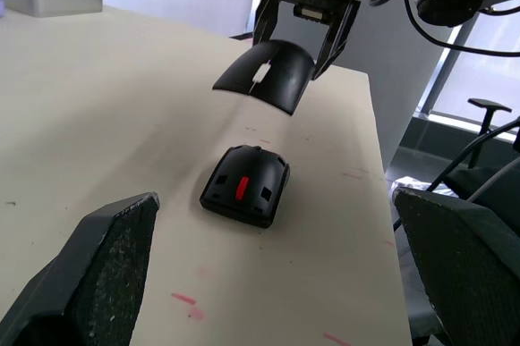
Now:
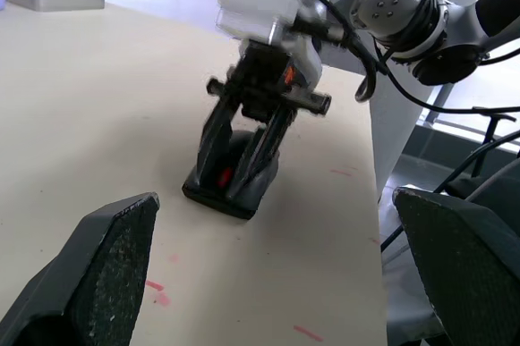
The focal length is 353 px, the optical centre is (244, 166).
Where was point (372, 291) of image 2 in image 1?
[392, 295]
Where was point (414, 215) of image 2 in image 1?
on the gripper
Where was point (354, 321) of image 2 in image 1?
[378, 326]
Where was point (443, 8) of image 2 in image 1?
moved
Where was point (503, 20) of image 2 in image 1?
moved
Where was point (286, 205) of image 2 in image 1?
[303, 211]
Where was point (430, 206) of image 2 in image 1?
on the gripper
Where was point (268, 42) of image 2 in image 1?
moved
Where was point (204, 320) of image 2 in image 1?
[237, 332]
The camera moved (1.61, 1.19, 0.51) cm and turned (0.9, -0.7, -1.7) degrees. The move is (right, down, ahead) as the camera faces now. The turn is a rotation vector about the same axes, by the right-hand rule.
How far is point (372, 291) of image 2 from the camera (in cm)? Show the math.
Match in image 1: (392, 295)
Lens distortion: small
Corrected for the turn = (392, 295) rotated by (-0.9, 0.7, 1.7) degrees = (394, 306)
Disparity in x = 394 - 372 = 22 px
Pixels from centre = 394 - 244 = 150 px
Depth = (focal length * move right - pixels from centre * move ahead) / disparity = (353 * 1.61 - 150 * 0.51) / 22 = (568.33 - 76.5) / 22 = 491.83 / 22 = 22.4 cm
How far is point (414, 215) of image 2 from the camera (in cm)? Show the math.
Match in image 1: it moves with the camera, so can't triangulate
Depth ≈ 9.3 cm
